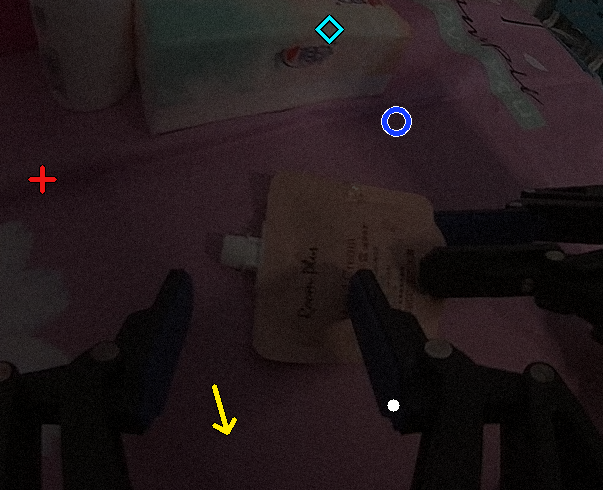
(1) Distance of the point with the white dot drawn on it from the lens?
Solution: 76 mm.
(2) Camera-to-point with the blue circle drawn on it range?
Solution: 191 mm.
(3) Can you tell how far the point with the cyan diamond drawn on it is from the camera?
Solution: 131 mm.
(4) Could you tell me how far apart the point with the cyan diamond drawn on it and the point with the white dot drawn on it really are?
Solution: 133 mm.
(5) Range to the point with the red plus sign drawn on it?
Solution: 120 mm.
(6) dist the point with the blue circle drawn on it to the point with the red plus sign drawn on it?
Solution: 175 mm.
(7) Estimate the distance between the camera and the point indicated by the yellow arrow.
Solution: 109 mm.
